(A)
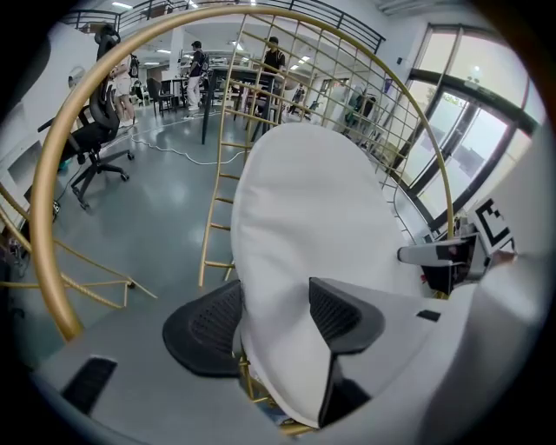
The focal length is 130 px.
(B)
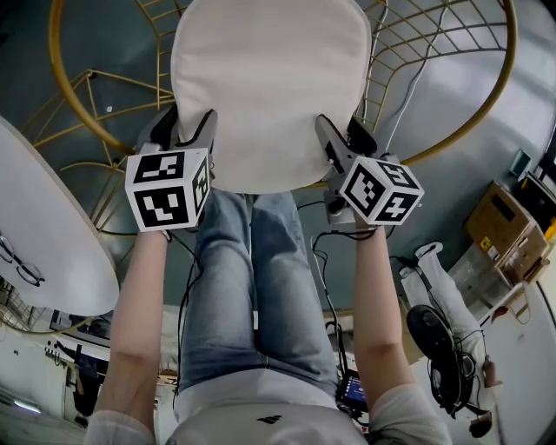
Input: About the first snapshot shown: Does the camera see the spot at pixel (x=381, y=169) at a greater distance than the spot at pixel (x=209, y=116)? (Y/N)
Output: Y.
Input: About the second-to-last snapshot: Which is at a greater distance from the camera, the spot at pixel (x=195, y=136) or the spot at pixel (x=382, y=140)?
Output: The spot at pixel (x=382, y=140).
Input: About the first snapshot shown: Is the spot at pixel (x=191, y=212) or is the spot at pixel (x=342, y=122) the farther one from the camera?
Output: The spot at pixel (x=342, y=122).
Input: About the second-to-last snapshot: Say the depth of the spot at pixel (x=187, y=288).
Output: 0.41 m.
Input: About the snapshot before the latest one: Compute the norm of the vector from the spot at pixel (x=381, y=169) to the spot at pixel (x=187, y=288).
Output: 3.69 m.
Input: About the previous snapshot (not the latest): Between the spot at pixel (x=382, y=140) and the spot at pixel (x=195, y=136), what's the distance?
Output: 3.98 m.
